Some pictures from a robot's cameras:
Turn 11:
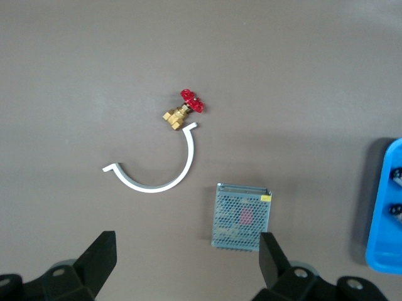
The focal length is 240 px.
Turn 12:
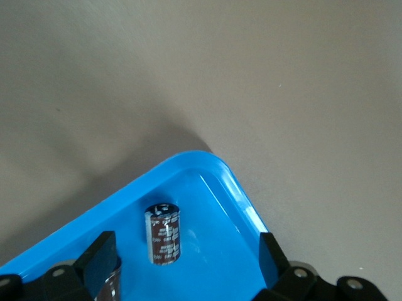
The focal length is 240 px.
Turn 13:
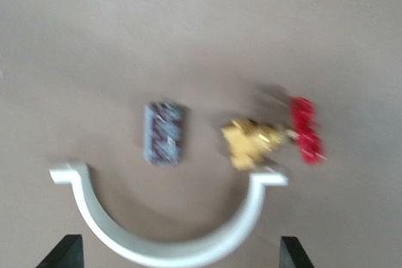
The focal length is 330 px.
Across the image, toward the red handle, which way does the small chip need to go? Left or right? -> right
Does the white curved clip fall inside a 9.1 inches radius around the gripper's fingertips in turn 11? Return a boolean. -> false
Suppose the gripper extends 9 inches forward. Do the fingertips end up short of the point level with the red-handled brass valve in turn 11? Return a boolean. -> true
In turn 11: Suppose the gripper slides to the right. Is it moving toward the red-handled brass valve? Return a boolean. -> false
